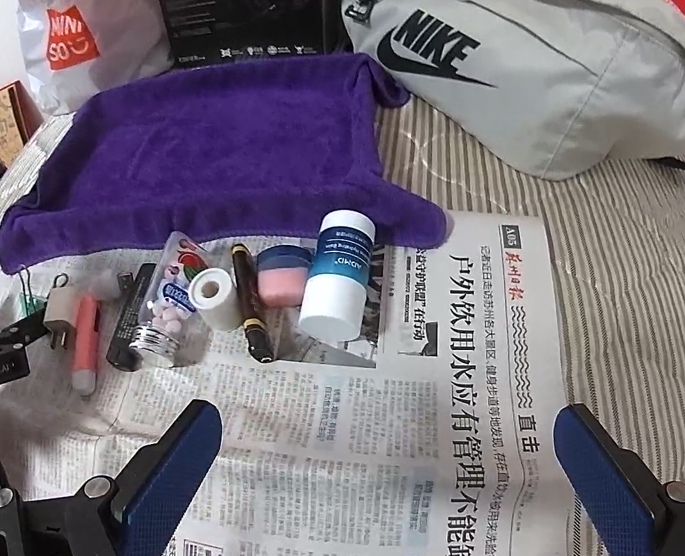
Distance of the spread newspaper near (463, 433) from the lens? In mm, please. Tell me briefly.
That's 195 millimetres.
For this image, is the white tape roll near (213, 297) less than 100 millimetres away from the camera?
no
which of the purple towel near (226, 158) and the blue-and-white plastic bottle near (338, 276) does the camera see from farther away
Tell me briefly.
Looks like the purple towel.
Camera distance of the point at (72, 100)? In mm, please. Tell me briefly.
Close to 415 millimetres.
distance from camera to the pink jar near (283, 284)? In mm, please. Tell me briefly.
About 243 millimetres.
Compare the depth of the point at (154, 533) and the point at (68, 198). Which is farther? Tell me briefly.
Looks like the point at (68, 198).
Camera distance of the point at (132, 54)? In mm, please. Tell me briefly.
The depth is 399 millimetres.
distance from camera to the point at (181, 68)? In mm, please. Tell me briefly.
That's 456 millimetres.
